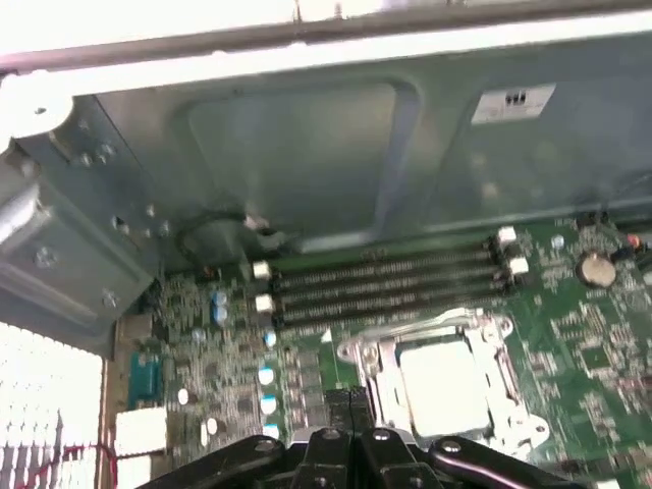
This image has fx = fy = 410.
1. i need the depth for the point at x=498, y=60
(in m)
Approx. 0.137 m.
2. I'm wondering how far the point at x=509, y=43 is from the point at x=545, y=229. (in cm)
Approx. 17.4 cm.
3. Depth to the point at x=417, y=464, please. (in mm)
Approx. 95 mm.
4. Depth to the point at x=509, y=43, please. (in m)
Approx. 0.120 m.
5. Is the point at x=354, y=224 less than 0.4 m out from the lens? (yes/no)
Yes.
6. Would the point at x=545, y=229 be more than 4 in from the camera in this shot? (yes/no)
Yes.
